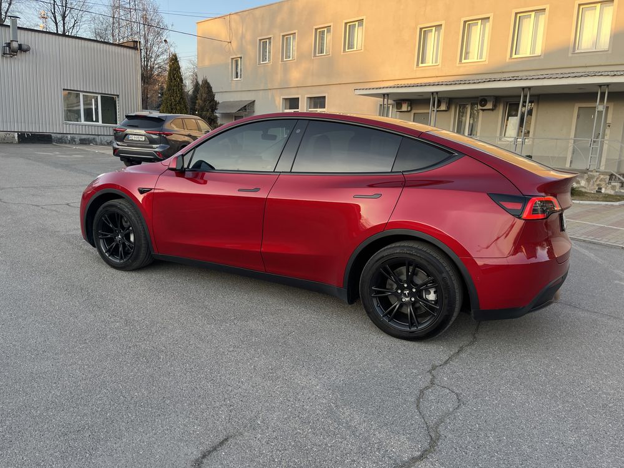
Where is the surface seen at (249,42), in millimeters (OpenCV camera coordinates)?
(-3748, -11584, 29188)

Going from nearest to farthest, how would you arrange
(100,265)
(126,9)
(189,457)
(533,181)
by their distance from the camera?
(189,457) → (533,181) → (100,265) → (126,9)

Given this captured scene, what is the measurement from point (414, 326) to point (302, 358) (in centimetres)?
87

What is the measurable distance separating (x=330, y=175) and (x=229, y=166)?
1047mm

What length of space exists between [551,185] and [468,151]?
597 mm

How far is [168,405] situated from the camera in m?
2.64

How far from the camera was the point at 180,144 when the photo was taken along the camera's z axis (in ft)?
44.3

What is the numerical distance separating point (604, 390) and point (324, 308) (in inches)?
82.4

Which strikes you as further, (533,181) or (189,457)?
(533,181)

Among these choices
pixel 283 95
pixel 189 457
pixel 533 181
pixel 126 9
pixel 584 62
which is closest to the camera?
pixel 189 457

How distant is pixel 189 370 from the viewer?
3018mm

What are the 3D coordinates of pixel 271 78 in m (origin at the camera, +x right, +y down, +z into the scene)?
(-2.38, -9.04, 28.17)

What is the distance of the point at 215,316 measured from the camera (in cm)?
388

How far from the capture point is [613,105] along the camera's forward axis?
16.6 metres

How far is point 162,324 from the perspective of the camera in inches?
145

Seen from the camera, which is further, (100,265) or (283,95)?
(283,95)

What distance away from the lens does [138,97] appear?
27.0 meters

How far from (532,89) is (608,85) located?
2718mm

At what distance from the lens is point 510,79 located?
16.3 metres

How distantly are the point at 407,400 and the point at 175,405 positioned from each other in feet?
4.29

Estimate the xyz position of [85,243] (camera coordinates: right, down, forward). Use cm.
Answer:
(-277, 11, 592)

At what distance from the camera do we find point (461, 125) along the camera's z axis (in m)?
20.7
